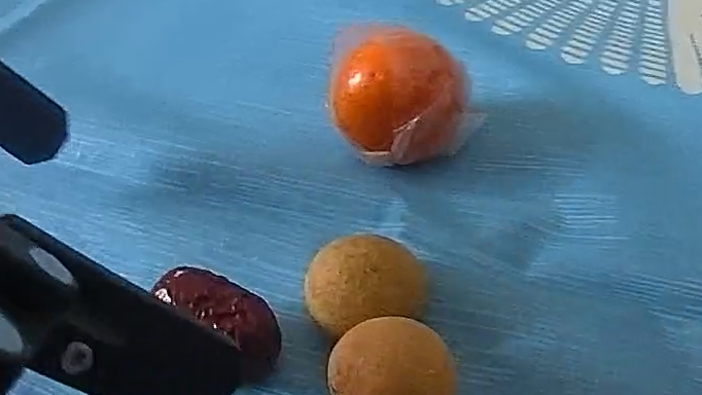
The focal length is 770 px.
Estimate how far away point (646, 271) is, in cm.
19.1
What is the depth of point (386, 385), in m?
0.146
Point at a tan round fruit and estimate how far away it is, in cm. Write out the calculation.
Pixel: (389, 367)
Opposite edges: (328, 386), (456, 386)
Apparent span = 456 - 328 = 128 px
Actual span ~ 2.5 cm
Depth = focal length * actual span / apparent span = 770 * 2.5 / 128 = 15.0 cm
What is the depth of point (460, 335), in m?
0.174
